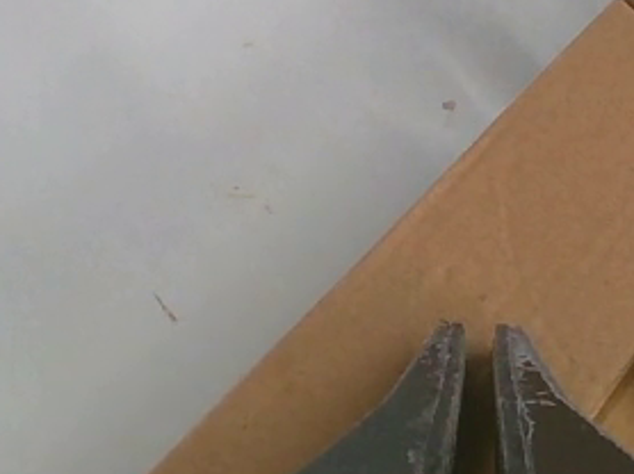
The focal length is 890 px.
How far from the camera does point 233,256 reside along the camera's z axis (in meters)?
0.256

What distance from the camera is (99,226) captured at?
0.862 feet

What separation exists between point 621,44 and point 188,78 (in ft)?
0.487

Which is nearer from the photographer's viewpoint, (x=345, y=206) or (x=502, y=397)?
(x=502, y=397)

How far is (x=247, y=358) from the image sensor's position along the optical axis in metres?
0.244

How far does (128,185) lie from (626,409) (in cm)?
15.1

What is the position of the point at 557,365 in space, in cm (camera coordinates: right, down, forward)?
(3.9, 2.2, 14.3)

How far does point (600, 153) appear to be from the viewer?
6.33 inches

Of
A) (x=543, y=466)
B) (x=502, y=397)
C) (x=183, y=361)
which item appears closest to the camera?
(x=543, y=466)

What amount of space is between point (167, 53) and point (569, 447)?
225mm

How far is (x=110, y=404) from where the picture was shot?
241 mm

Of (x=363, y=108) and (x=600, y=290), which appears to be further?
(x=363, y=108)

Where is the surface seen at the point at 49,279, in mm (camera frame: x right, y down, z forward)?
(-70, 12, 257)

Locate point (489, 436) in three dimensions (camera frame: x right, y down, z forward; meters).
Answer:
(0.026, 0.031, 0.136)

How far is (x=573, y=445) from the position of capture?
9.0cm

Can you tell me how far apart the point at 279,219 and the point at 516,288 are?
0.119 meters

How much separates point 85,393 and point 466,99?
13.5 centimetres

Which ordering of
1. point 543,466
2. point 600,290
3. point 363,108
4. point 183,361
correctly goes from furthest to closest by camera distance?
point 363,108, point 183,361, point 600,290, point 543,466

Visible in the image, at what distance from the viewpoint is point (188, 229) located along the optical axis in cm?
26.1

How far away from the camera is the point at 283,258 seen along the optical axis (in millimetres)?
255

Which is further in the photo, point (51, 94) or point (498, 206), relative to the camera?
point (51, 94)

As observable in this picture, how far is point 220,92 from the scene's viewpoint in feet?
0.922

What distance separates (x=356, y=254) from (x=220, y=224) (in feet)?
0.129
